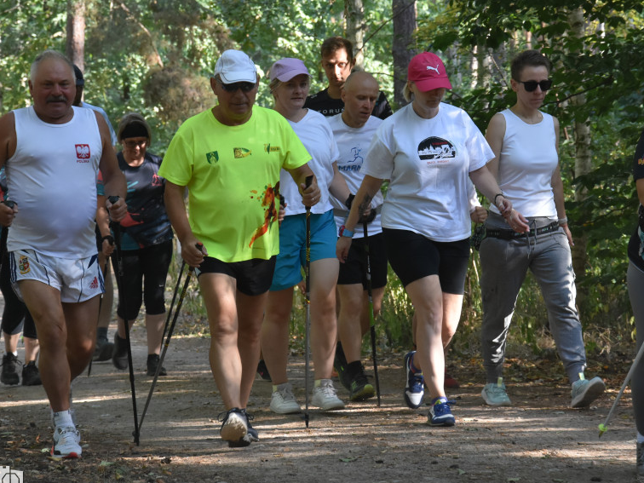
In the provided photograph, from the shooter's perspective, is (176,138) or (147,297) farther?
(147,297)

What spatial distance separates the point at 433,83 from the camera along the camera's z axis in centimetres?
1275

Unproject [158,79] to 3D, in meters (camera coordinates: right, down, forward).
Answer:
(-4.19, -4.14, 52.07)

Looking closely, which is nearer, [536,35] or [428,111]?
[428,111]

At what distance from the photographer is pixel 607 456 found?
11113mm

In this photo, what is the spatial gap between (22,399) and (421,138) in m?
4.63

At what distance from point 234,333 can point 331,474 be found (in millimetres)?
1284

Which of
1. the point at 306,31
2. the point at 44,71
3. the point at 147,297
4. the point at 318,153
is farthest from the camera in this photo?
the point at 306,31

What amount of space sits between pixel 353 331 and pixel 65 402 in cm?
391

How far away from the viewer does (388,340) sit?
20362mm

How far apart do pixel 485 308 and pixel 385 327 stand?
6360 mm

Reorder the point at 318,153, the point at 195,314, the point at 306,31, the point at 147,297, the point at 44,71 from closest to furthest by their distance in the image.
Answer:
1. the point at 44,71
2. the point at 318,153
3. the point at 147,297
4. the point at 195,314
5. the point at 306,31

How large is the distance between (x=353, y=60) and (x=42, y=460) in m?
6.02

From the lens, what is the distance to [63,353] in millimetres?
11360

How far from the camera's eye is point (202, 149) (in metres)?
11.4

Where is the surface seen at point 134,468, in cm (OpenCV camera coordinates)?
(-101, 122, 1097)

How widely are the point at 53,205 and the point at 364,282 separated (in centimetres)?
437

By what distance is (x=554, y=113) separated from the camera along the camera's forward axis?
1603 centimetres

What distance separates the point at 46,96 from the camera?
11.3 meters

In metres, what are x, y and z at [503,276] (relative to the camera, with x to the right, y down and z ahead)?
(1.23, 0.24, 13.86)

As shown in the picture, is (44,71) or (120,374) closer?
(44,71)

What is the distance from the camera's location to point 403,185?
42.6ft

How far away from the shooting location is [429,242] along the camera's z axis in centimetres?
1287
